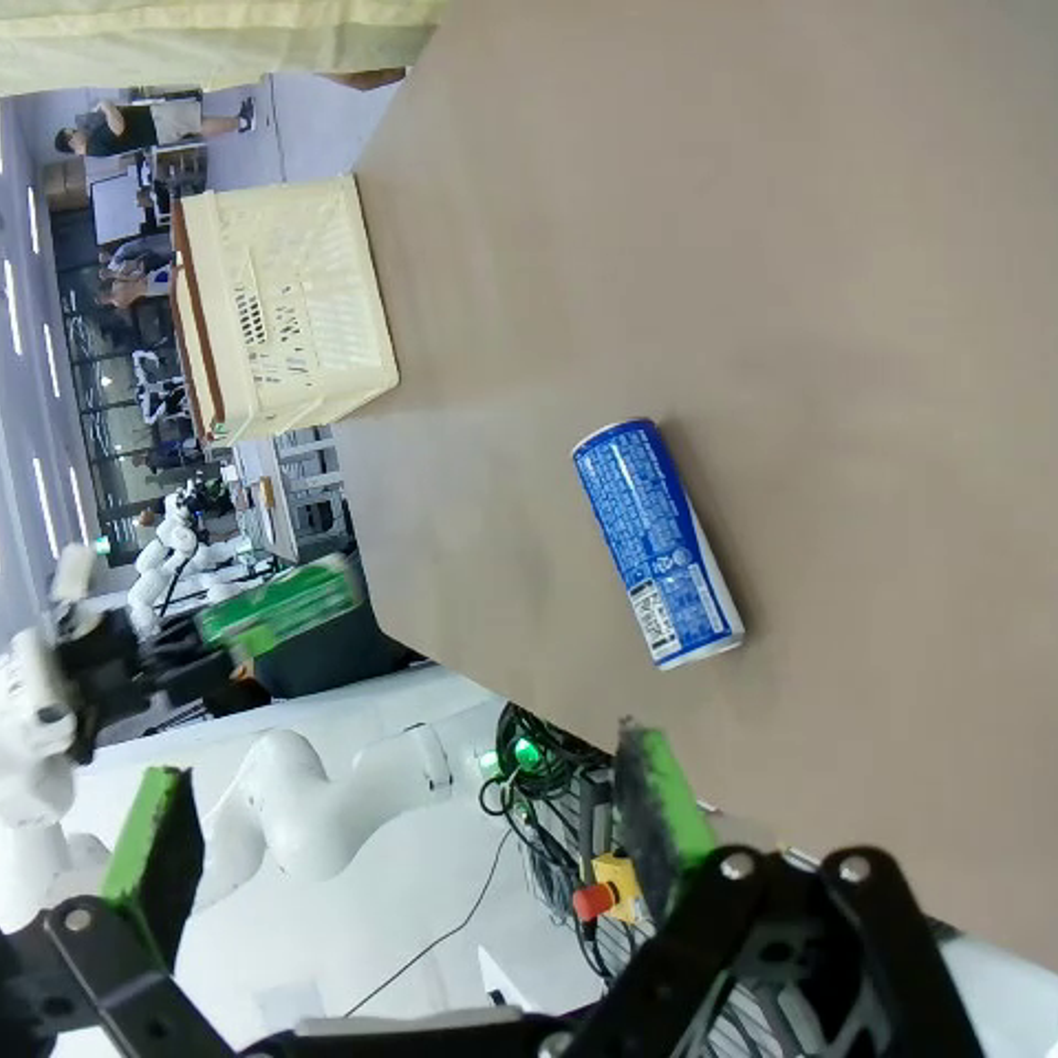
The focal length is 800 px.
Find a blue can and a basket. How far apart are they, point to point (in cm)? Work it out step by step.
Blue can: pixel (682, 600), depth ≈ 39.2 cm
Basket: pixel (289, 331), depth ≈ 81.8 cm
Offset across the image ≈ 37.0 cm
Depth offset = 81.8 - 39.2 = 42.6 cm
Straight-line distance = sqrt(offset across the image^2 + depth offset^2) = sqrt(37.0^2 + 42.6^2) = 56.4 cm
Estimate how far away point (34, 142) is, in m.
4.907
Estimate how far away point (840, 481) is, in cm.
32.1
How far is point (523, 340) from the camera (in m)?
0.578
